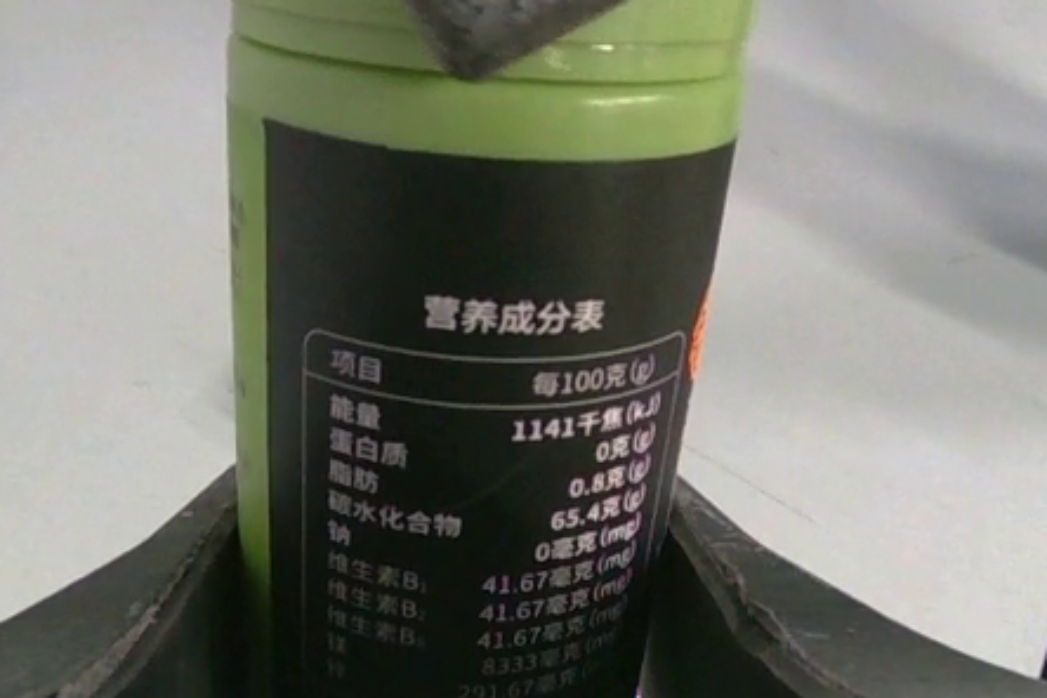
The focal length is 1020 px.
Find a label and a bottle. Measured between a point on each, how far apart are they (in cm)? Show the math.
Label: at (486, 286), depth ≈ 8.6 cm
Bottle: at (479, 218), depth ≈ 8.4 cm
Offset across the image ≈ 0.6 cm
Depth offset = 8.6 − 8.4 = 0.2 cm
Distance = √(offset across the image² + depth offset²) = √(0.6² + 0.2²) = 0.6 cm
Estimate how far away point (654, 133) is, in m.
0.085
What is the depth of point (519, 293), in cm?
8.7
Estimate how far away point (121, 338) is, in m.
0.393
